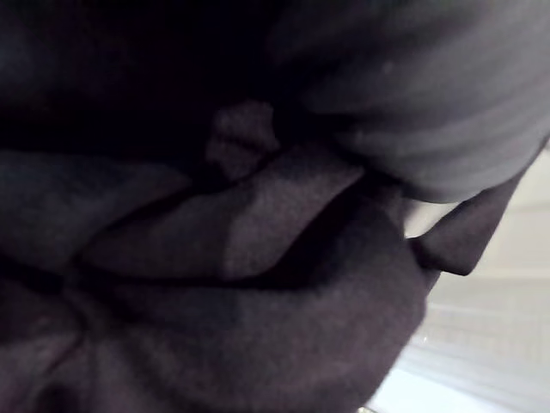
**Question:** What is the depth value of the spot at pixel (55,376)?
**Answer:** ~1.8 inches

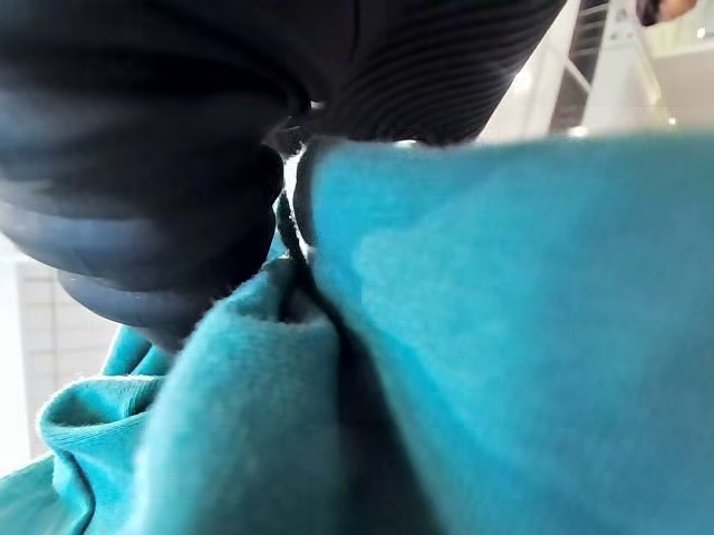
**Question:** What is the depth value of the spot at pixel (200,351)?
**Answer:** ~2.0 inches

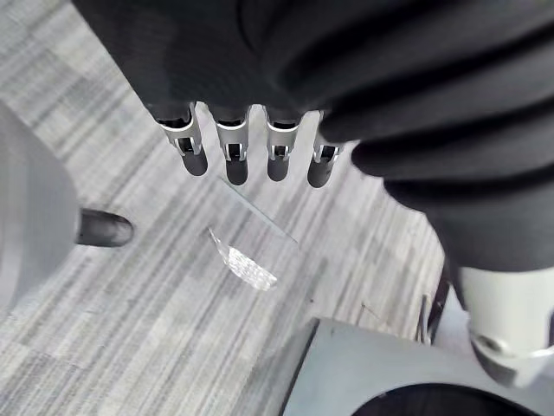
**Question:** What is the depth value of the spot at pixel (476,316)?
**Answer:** ~4.9 inches

